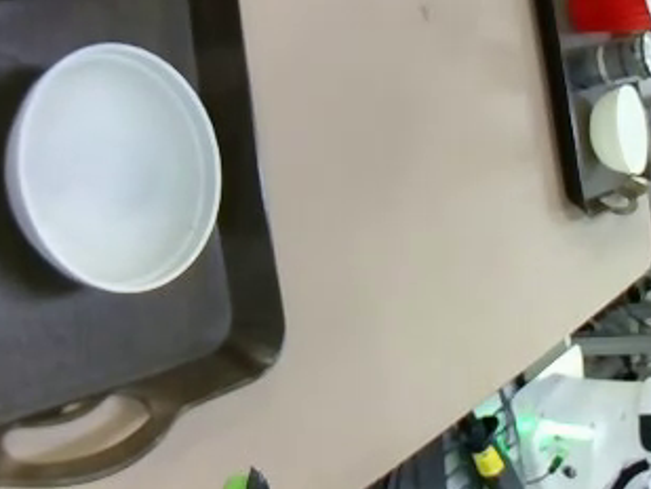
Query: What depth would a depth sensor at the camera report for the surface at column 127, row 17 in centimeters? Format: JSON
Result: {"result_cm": 42}
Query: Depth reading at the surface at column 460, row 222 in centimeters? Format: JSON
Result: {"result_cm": 71}
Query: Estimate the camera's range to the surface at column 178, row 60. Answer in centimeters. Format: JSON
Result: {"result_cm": 45}
